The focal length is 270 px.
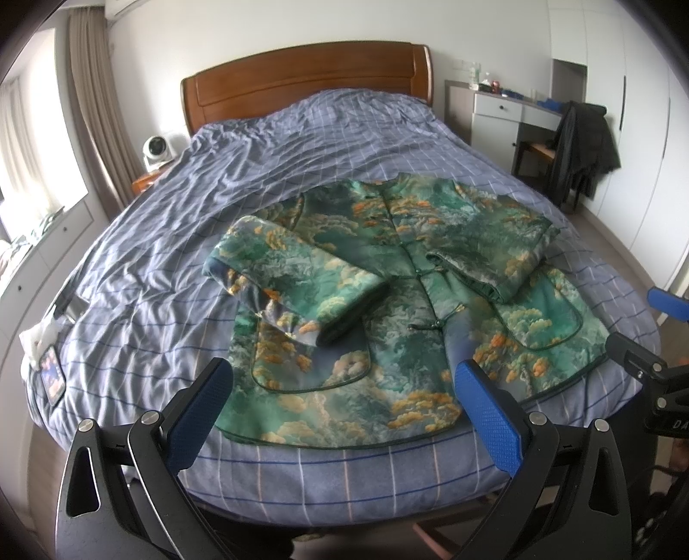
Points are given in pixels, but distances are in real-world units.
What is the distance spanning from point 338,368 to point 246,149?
4.052ft

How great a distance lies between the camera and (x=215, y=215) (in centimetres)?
59.1

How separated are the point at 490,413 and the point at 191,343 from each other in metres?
0.395

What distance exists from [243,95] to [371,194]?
1.610 m

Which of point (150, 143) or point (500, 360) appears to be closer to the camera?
point (500, 360)

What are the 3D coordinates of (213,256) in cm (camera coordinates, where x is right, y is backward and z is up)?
(-20.7, -39.5, 4.7)

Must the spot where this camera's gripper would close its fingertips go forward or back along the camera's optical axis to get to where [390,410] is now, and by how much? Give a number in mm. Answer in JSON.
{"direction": "forward", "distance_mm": 127}

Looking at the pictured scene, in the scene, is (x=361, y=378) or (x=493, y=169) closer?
(x=361, y=378)

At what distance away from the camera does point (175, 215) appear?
691 mm

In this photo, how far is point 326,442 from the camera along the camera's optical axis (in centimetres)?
23.6

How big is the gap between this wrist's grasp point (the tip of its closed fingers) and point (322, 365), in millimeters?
176

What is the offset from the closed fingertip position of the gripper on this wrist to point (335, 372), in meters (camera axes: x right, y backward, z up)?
(-0.008, -0.156, -0.061)

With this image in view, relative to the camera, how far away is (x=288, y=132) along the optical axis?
51.70 inches

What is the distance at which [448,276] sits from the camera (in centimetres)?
37.9

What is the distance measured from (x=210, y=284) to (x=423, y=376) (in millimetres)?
389

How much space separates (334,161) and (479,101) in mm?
1291

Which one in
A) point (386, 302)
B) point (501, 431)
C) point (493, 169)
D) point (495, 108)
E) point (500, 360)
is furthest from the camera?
point (495, 108)

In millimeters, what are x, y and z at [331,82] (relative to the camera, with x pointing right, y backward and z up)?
(-81, -1473, 1403)

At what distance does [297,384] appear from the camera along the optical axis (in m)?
0.279

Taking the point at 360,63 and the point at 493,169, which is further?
the point at 360,63

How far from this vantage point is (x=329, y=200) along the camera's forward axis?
0.590m

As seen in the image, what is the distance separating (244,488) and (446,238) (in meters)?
0.500

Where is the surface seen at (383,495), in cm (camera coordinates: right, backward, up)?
(4.4, -22.4, -22.9)

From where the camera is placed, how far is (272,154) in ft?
3.393

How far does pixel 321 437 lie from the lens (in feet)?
0.785

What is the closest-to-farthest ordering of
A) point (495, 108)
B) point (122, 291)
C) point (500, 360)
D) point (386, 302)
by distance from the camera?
1. point (500, 360)
2. point (386, 302)
3. point (122, 291)
4. point (495, 108)

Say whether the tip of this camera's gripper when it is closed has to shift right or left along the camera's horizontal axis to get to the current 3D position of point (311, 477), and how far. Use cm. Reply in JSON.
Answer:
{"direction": "left", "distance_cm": 3.5}
